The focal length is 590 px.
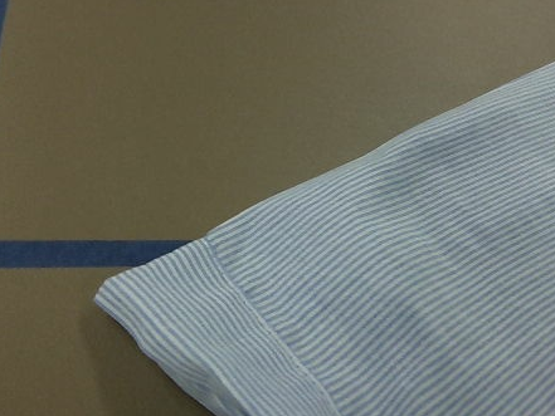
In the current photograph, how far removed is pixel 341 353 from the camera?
187mm

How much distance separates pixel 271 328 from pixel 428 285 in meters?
0.059

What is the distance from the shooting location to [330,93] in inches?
10.17

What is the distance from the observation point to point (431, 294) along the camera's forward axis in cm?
20.3

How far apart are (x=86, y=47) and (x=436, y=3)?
18.3 cm

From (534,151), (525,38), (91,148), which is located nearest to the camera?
(91,148)

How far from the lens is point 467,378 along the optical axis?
0.624ft

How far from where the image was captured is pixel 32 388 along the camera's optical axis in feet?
0.554

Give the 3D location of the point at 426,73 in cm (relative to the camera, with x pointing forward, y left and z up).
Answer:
(27.9, -7.1, 6.4)

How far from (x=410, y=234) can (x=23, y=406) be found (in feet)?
0.460

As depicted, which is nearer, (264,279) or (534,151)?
(264,279)

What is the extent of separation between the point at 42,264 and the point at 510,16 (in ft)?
0.885

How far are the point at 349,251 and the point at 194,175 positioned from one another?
6.5 centimetres

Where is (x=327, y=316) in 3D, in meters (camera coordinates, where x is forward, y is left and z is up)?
(0.192, -0.016, -0.035)

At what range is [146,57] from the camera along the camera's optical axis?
0.248 metres

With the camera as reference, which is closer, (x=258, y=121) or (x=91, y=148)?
(x=91, y=148)

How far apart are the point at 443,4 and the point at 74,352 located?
25.3 centimetres

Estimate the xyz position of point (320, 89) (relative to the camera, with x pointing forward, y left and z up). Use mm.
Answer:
(258, -19, 52)

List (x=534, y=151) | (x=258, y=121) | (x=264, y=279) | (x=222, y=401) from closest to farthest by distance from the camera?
(x=222, y=401), (x=264, y=279), (x=258, y=121), (x=534, y=151)

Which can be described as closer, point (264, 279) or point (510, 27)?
point (264, 279)

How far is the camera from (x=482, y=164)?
9.90 inches

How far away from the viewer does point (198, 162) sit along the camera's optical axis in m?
0.224

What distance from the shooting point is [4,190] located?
201 mm
